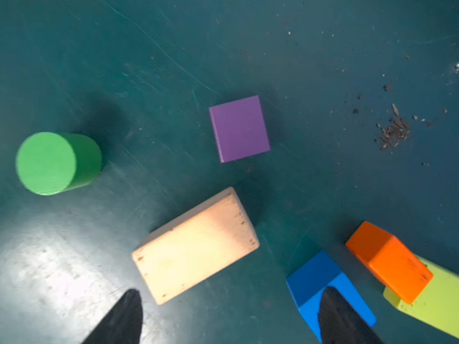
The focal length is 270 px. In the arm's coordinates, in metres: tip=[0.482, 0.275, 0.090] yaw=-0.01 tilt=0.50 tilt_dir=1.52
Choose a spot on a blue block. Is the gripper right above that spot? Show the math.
Blue block: pixel (315, 280)
Going straight down, the gripper lands at: (223, 267)
Offset right in the picture ≈ 0.052 m
Offset up in the picture ≈ -0.011 m
Picture right, in the arm's axes = (cos(yaw), sin(yaw)) = (cos(-0.01), sin(-0.01)) = (1.000, -0.010)
Picture up, in the arm's axes = (-sin(yaw), cos(yaw)) = (0.010, 1.000)
Move = offset right × picture right + offset up × picture up = 0.052 × (1.000, -0.010) + (-0.011) × (0.010, 1.000) = (0.052, -0.012) m
Target = tip + move = (0.482, 0.275) + (0.052, -0.012) = (0.534, 0.263) m
Distance to move = √(0.052² + (-0.012)²) = 0.053 m
Lined up (within 0.02 m)? 0.053 ≥ 0.02, so no
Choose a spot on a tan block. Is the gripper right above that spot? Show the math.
Tan block: pixel (195, 244)
Going straight down, the gripper lands at: (223, 267)
Offset right in the picture ≈ -0.013 m
Offset up in the picture ≈ 0.011 m
Picture right, in the arm's axes = (cos(yaw), sin(yaw)) = (cos(-0.01), sin(-0.01)) = (1.000, -0.010)
Picture up, in the arm's axes = (-sin(yaw), cos(yaw)) = (0.010, 1.000)
Move = offset right × picture right + offset up × picture up = -0.013 × (1.000, -0.010) + 0.011 × (0.010, 1.000) = (-0.013, 0.011) m
Target = tip + move = (0.482, 0.275) + (-0.013, 0.011) = (0.469, 0.286) m
Distance to move = √((-0.013)² + 0.011²) = 0.017 m
Lined up (within 0.02 m)? 0.017 < 0.02, so yes
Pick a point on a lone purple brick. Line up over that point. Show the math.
Lone purple brick: pixel (239, 129)
Going straight down, the gripper lands at: (223, 267)
Offset right in the picture ≈ 0.009 m
Offset up in the picture ≈ 0.066 m
Picture right, in the arm's axes = (cos(yaw), sin(yaw)) = (cos(-0.01), sin(-0.01)) = (1.000, -0.010)
Picture up, in the arm's axes = (-sin(yaw), cos(yaw)) = (0.010, 1.000)
Move = offset right × picture right + offset up × picture up = 0.009 × (1.000, -0.010) + 0.066 × (0.010, 1.000) = (0.010, 0.066) m
Target = tip + move = (0.482, 0.275) + (0.010, 0.066) = (0.492, 0.341) m
Distance to move = √(0.010² + 0.066²) = 0.067 m
Already lined up (within 0.02 m)? 0.067 ≥ 0.02, so no
